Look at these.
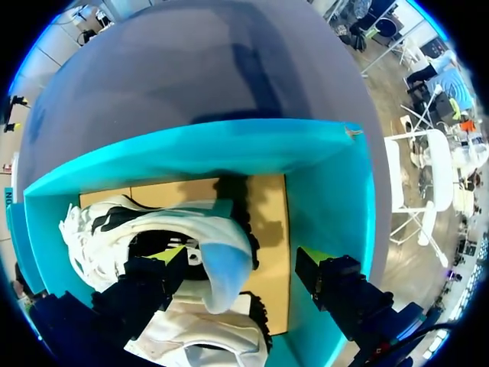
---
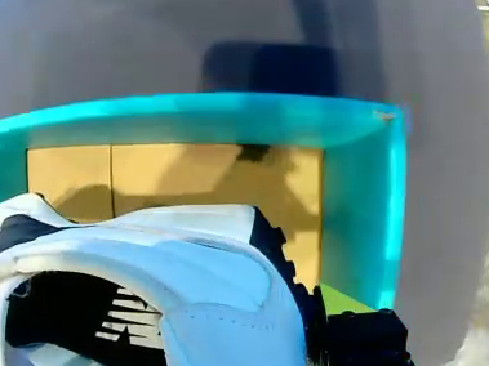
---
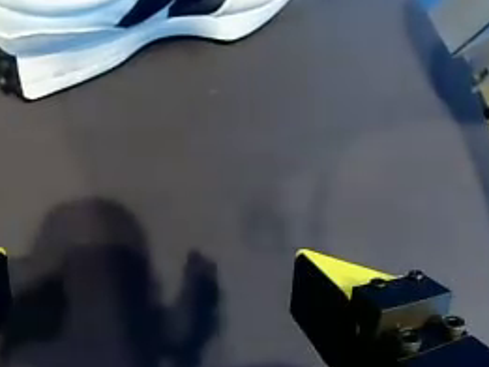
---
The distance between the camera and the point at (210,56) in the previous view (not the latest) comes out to 24.8 cm.
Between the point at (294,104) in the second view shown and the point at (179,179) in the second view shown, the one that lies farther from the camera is the point at (179,179) in the second view shown.
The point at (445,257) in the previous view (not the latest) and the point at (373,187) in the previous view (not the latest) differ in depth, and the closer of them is the point at (373,187) in the previous view (not the latest).
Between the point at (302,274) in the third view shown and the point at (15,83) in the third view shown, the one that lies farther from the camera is the point at (15,83) in the third view shown.
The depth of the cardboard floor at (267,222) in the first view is 19.8 cm.
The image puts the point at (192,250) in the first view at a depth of 15.1 cm.
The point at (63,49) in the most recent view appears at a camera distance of 20.7 cm.
